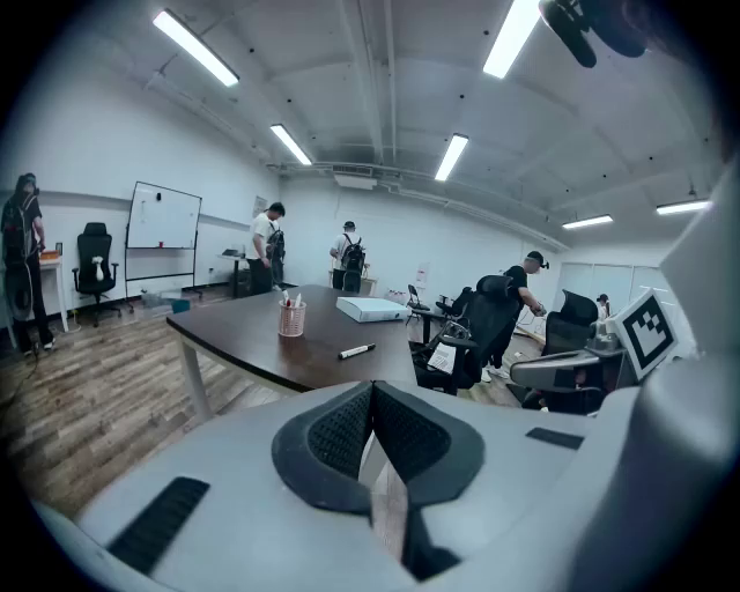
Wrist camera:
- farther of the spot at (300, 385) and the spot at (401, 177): The spot at (401, 177)
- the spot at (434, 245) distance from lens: 3.98 meters
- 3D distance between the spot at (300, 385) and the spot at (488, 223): 5.08 meters
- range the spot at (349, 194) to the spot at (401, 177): 1.40 meters
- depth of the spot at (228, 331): 0.44 meters
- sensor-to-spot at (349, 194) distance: 4.05 meters
